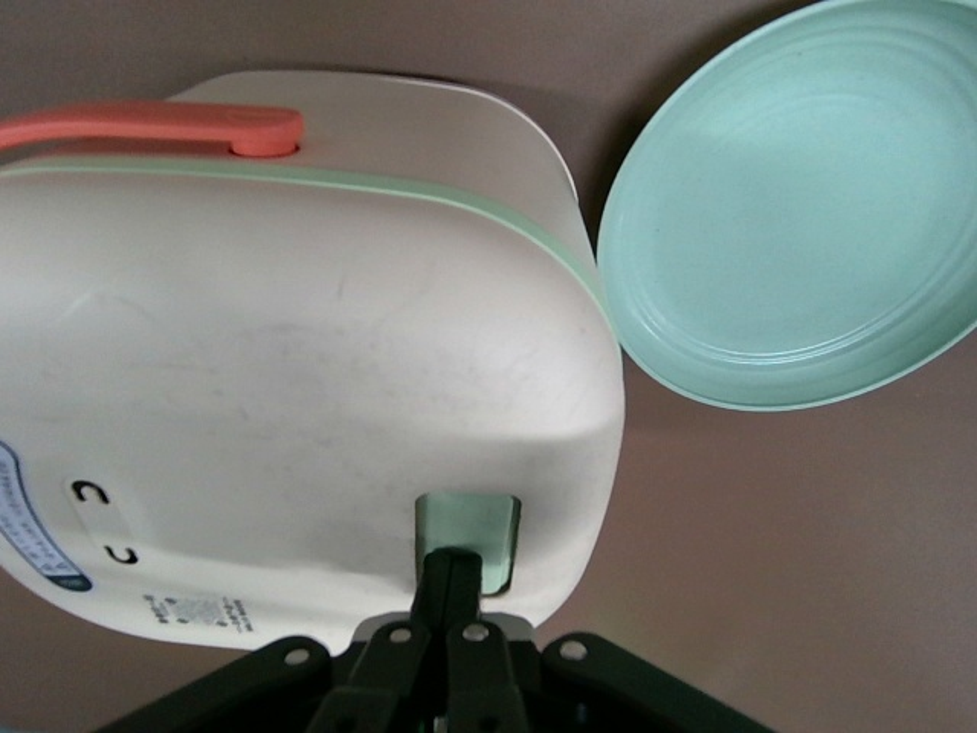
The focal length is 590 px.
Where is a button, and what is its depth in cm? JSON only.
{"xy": [466, 536], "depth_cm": 14.8}
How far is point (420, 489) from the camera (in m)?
0.138
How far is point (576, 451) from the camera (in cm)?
13.6
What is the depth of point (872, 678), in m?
0.544
